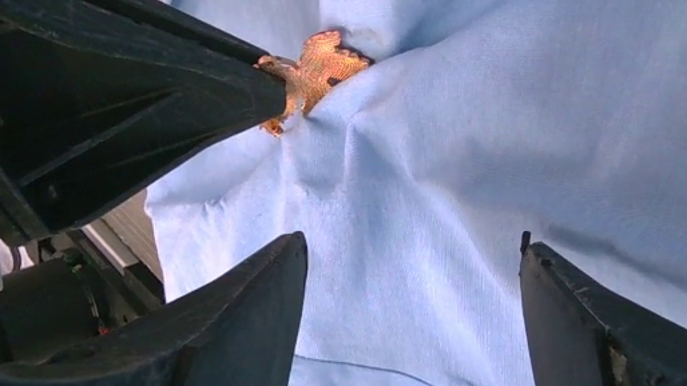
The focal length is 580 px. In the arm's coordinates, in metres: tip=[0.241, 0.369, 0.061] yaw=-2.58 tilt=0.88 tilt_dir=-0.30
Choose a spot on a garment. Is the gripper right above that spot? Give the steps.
Garment: at (671, 86)
Going straight down, the gripper lands at: (495, 215)
Gap right in the image: about 0.050 m
Gap up in the image: about 0.044 m
Image right, in the arm's axes = (cos(yaw), sin(yaw)) = (cos(-2.58), sin(-2.58)) = (-0.846, -0.533)
Image up, in the arm's axes = (-sin(yaw), cos(yaw)) = (0.533, -0.846)
Move = gap right * image right + gap up * image up = 0.050 * (-0.846, -0.533) + 0.044 * (0.533, -0.846) = (-0.019, -0.064) m
New position = tip + move = (0.241, 0.369) + (-0.019, -0.064) = (0.222, 0.305) m
Length of the move = sqrt((-0.019)^2 + (-0.064)^2) = 0.067 m
Lined up (within 0.02 m)? 0.067 >= 0.02, so no
